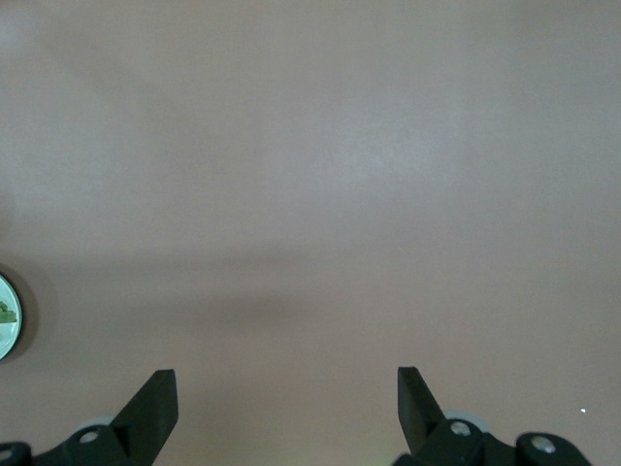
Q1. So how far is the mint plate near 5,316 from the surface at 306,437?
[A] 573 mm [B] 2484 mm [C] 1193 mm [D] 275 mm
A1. A

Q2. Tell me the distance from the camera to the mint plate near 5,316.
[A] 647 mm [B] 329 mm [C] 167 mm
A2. A

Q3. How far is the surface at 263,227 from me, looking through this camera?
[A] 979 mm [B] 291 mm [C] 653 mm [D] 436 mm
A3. C

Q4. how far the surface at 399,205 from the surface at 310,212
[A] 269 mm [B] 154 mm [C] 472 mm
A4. B

